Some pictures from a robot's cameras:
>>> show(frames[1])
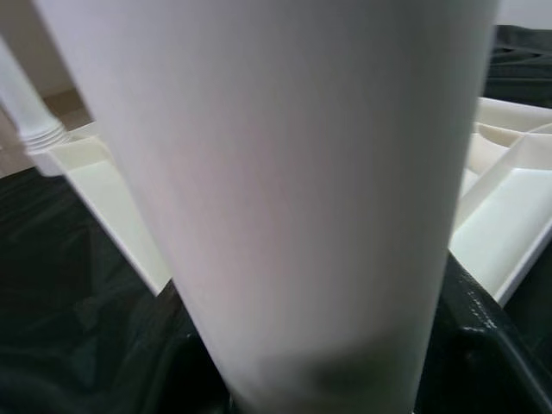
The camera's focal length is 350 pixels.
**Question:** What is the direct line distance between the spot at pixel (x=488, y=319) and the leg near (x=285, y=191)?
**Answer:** about 4.3 centimetres

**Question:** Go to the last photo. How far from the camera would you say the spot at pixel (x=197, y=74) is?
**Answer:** about 4.4 centimetres

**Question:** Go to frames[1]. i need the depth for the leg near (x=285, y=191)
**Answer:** about 4.9 centimetres

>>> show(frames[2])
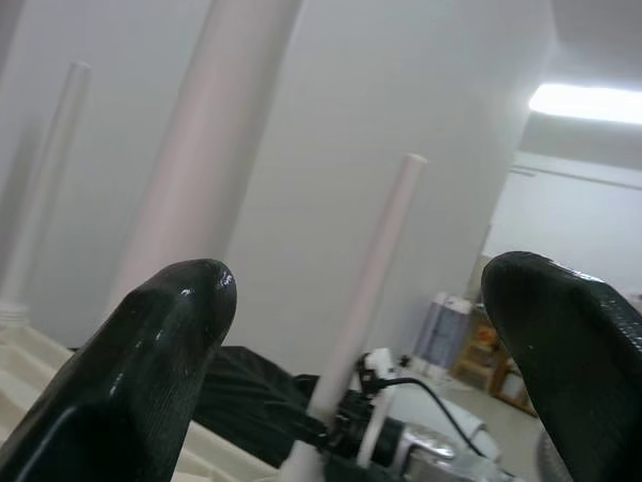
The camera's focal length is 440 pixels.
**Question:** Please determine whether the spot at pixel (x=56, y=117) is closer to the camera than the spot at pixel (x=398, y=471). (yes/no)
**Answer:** no

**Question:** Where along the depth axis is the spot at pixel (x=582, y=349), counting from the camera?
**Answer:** about 7.0 centimetres

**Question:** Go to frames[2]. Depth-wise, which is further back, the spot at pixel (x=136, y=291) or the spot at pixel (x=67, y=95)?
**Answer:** the spot at pixel (x=67, y=95)

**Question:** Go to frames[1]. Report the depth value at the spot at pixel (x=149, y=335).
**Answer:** about 6.2 centimetres

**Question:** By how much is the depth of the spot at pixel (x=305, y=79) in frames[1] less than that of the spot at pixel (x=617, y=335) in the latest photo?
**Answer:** 2.1 centimetres

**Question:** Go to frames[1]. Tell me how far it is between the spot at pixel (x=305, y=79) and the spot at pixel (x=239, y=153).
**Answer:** about 1.3 centimetres

